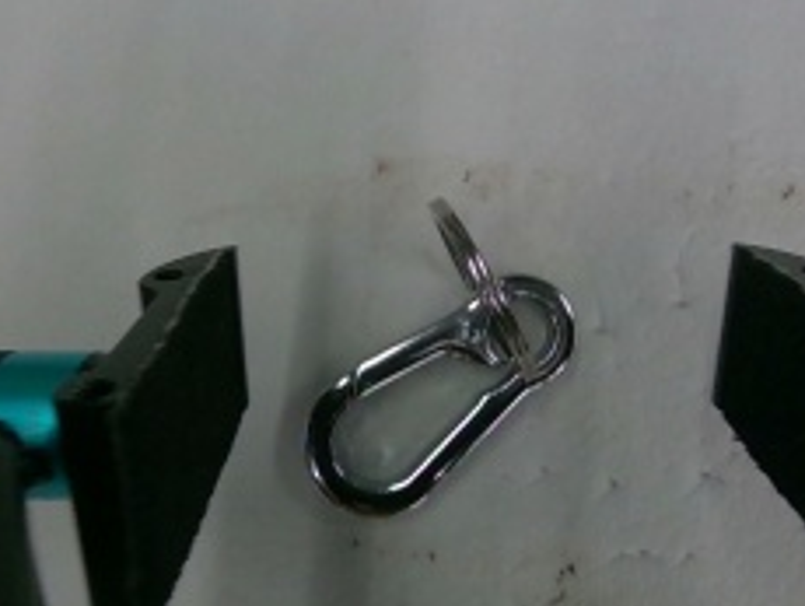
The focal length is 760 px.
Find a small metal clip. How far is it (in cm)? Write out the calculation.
Location: (477, 334)
Opposite edges: (364, 514), (500, 281)
Size in pixels = √((500 - 364)² + (514 - 281)²) = 270 px
True size ≈ 4.4 cm
Distance = focal length · true size / size in pixels = 760 · 4.4 / 270 = 12.4 cm
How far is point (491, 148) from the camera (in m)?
0.133
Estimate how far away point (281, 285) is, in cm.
12.9
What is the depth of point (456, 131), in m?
0.134
